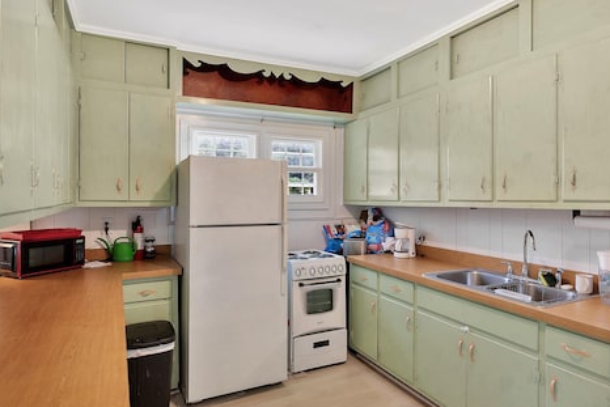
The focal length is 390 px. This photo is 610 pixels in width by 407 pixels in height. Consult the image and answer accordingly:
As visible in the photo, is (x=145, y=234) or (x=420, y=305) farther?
(x=145, y=234)

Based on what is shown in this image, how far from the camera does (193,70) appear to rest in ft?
11.1

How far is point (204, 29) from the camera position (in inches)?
117

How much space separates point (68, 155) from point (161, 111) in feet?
2.79

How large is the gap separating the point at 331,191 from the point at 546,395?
8.75 feet

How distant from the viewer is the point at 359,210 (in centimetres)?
437

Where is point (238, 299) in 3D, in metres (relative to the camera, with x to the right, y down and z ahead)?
(-0.50, 0.72, 2.93)

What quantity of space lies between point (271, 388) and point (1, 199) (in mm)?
2537

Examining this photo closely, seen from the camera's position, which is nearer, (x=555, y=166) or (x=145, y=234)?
(x=555, y=166)

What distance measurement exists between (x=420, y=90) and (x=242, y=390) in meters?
2.75

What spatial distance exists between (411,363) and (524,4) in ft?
8.22

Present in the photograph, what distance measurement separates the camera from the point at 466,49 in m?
2.85

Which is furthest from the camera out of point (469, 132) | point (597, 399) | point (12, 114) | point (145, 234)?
point (145, 234)

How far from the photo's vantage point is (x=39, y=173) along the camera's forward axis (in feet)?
5.33

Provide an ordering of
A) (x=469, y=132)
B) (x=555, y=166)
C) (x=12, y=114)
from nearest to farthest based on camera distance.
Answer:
(x=12, y=114) < (x=555, y=166) < (x=469, y=132)

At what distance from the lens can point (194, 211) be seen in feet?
9.16

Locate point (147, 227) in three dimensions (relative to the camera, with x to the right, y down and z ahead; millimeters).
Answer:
(-1390, 208, 3449)

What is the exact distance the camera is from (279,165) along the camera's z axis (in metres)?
3.08

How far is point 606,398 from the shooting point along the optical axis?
5.75 feet

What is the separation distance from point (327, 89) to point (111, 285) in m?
2.70

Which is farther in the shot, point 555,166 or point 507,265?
point 507,265

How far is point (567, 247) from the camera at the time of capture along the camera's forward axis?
2.51 metres

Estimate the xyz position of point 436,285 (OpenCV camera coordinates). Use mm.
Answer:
(887, 557, 2657)
